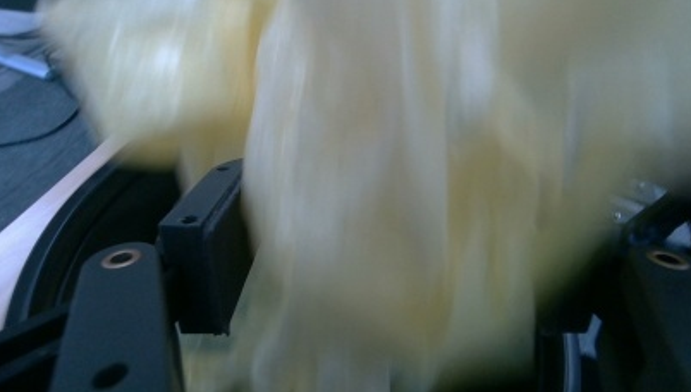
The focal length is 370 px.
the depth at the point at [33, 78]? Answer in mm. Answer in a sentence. The point at [33, 78] sits 1518 millimeters from the camera.
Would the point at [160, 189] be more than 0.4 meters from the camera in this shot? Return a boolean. false
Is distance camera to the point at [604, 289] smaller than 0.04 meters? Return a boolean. false
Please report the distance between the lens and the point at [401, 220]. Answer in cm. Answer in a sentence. The point at [401, 220] has a depth from the camera of 8.0 centimeters.
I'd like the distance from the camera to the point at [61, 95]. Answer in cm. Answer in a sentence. Measured from the camera, the point at [61, 95] is 148.3 centimeters away.
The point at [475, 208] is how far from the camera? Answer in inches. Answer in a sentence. From the lens, the point at [475, 208] is about 3.1 inches away.
